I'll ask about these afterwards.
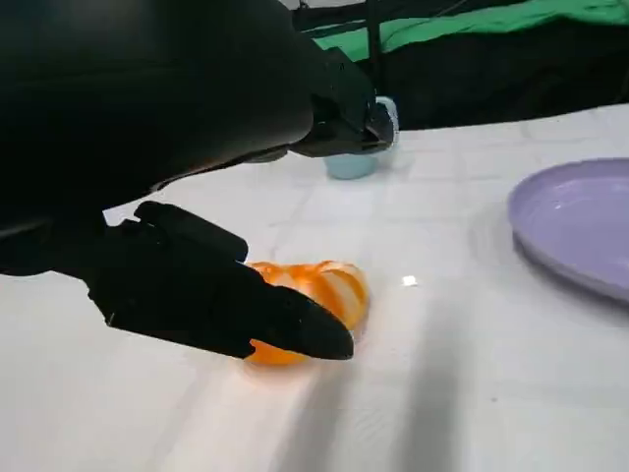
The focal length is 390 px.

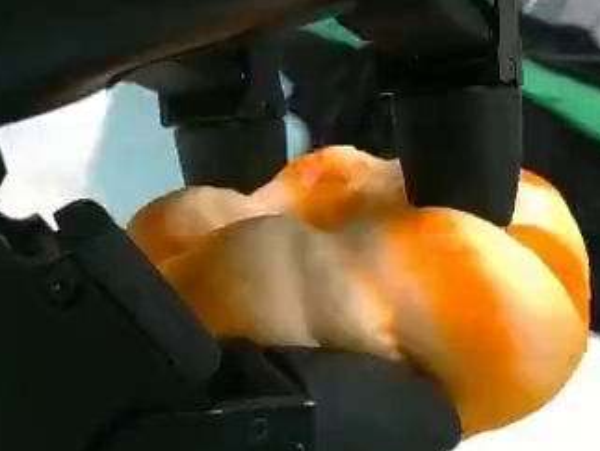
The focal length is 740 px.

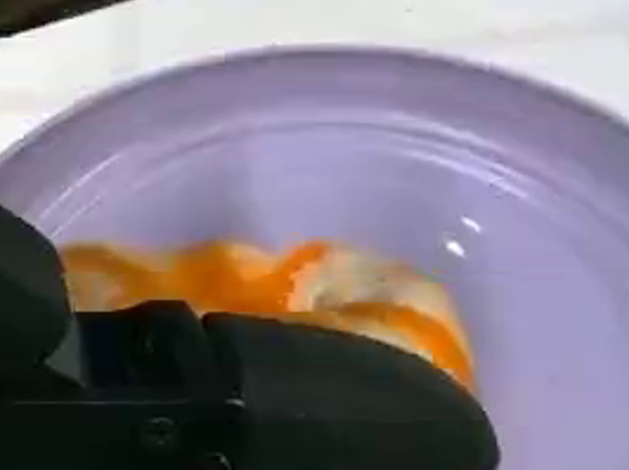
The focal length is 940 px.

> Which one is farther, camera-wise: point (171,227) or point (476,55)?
Point (476,55)
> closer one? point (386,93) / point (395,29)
Point (386,93)
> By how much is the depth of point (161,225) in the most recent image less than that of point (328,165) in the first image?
25.7 cm
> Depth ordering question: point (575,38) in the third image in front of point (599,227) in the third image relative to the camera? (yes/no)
No
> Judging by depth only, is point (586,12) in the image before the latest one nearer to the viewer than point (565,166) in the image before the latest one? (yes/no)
No
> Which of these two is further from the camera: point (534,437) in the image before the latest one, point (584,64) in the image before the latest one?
Point (584,64) in the image before the latest one
